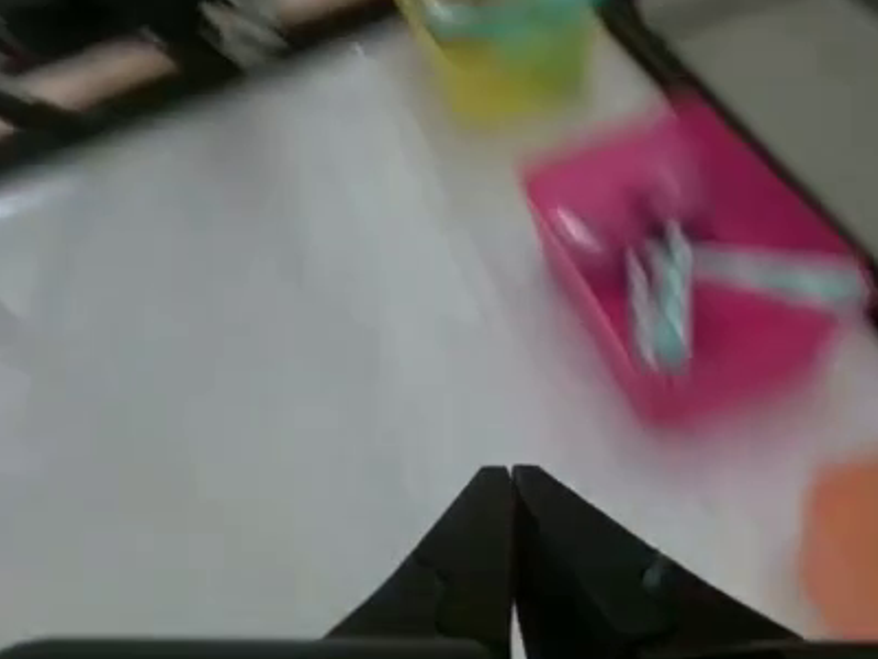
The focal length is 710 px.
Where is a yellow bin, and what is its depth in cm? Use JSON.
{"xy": [510, 69], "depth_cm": 54.2}
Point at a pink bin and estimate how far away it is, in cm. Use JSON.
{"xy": [764, 337], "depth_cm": 35.5}
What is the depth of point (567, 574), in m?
0.073
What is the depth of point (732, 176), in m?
0.429
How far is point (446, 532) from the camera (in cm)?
8.0
